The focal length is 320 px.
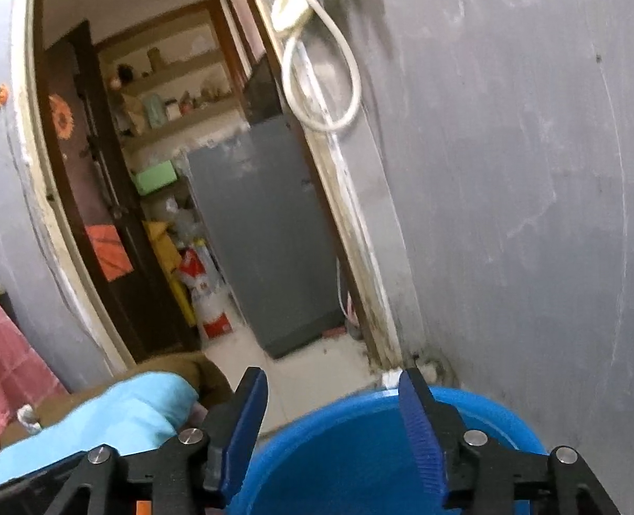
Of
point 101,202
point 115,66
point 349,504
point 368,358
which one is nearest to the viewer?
point 349,504

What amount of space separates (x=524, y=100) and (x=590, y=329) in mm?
334

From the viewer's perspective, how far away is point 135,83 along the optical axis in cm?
158.3

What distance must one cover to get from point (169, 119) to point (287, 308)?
1.447 m

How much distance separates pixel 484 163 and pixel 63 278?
3.057 feet

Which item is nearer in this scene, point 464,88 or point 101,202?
point 464,88

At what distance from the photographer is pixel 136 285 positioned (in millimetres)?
1389

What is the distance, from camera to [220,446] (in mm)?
71

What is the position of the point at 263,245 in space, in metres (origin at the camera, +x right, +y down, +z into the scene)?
(-0.188, -0.045, 1.131)

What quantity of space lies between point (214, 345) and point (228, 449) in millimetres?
1615

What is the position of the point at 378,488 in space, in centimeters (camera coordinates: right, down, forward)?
(7.6, 28.7, 32.3)

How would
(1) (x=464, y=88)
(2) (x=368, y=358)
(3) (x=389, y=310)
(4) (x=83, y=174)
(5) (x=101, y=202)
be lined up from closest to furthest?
(1) (x=464, y=88) < (3) (x=389, y=310) < (2) (x=368, y=358) < (4) (x=83, y=174) < (5) (x=101, y=202)

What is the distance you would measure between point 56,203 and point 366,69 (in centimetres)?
81.6

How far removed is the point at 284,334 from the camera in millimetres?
1228

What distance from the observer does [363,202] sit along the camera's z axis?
0.799m

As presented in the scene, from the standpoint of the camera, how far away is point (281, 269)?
1169 mm

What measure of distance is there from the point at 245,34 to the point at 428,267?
1.691m

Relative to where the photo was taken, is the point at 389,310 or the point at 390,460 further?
the point at 389,310

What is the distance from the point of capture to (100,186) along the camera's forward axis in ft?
4.261

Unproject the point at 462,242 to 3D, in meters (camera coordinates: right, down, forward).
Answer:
(0.286, -0.035, 0.594)

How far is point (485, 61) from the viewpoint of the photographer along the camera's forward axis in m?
0.352

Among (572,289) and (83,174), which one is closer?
(572,289)

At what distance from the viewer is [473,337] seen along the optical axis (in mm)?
663
